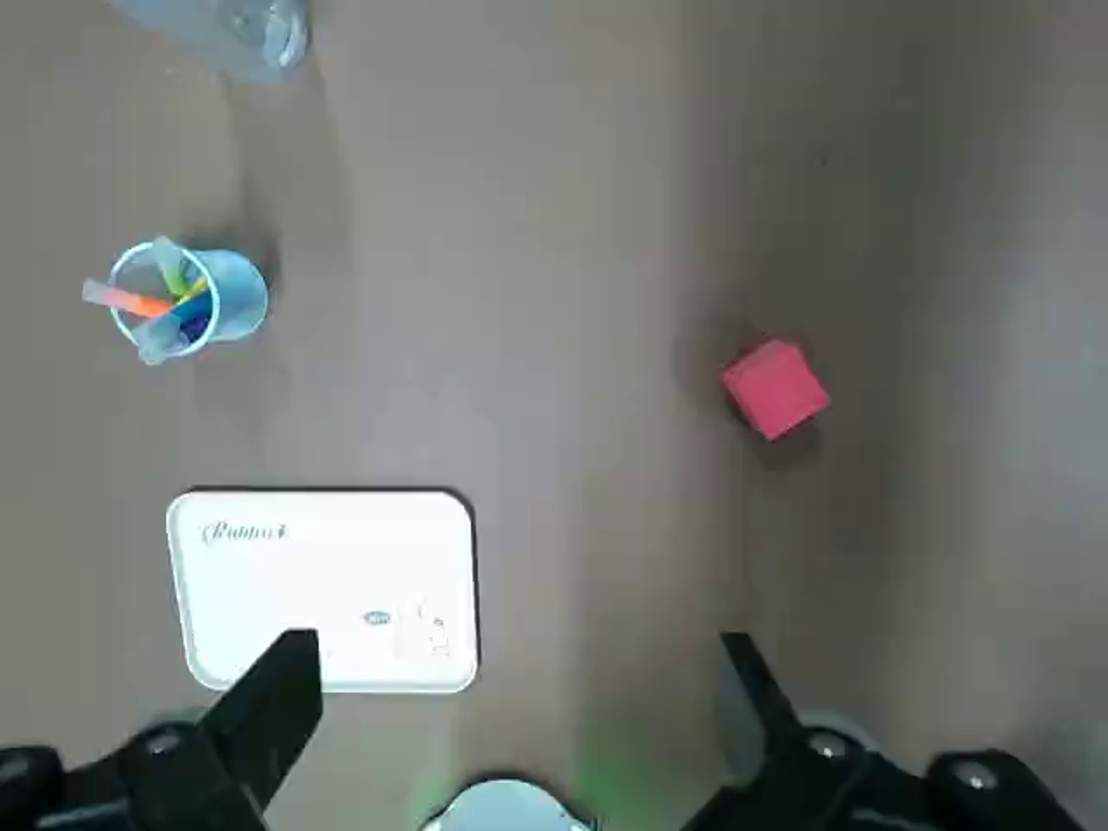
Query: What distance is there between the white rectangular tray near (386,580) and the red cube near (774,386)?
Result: ~420 millimeters
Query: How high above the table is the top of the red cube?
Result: ~67 millimeters
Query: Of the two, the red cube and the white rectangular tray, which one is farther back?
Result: the white rectangular tray
